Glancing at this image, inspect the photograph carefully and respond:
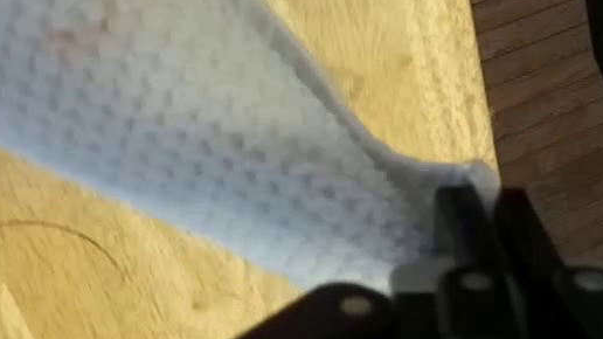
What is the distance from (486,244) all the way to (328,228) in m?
0.036

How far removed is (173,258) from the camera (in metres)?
0.494

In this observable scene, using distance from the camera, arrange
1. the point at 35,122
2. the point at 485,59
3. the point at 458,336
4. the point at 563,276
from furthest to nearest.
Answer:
the point at 485,59, the point at 35,122, the point at 563,276, the point at 458,336

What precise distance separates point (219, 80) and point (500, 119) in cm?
150.2

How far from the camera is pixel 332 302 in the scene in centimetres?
12.0

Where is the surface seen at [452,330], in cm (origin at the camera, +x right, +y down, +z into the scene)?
(2.0, 2.1, 11.1)

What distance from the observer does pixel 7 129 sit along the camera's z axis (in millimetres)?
165

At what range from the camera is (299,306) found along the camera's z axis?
122mm

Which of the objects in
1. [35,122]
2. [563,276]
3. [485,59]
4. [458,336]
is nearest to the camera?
[458,336]

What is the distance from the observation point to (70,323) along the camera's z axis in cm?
49.0

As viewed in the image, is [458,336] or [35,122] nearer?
[458,336]

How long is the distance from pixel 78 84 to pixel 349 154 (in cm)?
5.3

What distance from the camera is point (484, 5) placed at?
1.509m

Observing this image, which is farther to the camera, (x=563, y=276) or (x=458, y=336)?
(x=563, y=276)

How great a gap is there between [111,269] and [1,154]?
9.0 cm

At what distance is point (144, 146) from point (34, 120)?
21 mm

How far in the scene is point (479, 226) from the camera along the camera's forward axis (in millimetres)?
148

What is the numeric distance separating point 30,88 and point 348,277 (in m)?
0.072

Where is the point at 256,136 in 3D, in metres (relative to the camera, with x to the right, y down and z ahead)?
(-0.008, -0.006, 0.163)

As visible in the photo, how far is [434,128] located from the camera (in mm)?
513

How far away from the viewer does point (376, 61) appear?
1.588 ft

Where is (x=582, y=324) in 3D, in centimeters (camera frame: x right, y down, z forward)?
(3.8, 2.1, 11.6)
